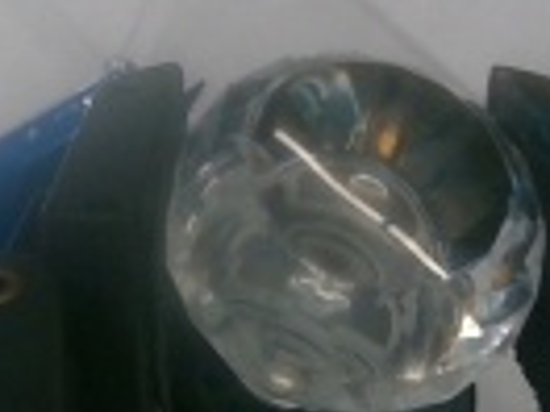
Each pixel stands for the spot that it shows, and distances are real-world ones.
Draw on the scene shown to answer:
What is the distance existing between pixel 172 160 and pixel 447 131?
2.8cm

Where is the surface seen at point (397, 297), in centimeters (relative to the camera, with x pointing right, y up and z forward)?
(1.2, -0.9, 8.8)

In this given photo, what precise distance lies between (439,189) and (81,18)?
170 millimetres

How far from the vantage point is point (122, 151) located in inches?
3.40

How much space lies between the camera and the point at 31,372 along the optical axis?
2.50 inches

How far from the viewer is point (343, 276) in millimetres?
88

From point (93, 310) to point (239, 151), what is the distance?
0.076 ft

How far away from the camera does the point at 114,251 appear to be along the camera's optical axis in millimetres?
76

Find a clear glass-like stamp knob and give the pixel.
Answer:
(352,230)

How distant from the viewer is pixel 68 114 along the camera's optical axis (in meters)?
0.204

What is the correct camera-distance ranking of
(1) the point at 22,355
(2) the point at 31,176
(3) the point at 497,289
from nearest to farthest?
(1) the point at 22,355 → (3) the point at 497,289 → (2) the point at 31,176

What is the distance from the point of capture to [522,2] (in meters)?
0.194

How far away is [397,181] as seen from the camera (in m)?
0.091

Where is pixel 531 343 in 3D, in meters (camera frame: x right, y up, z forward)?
(0.025, -0.013, 0.091)

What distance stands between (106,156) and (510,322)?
4.1cm

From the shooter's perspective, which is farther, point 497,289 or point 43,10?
point 43,10

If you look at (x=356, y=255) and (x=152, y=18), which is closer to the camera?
(x=356, y=255)

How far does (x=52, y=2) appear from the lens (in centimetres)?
23.9
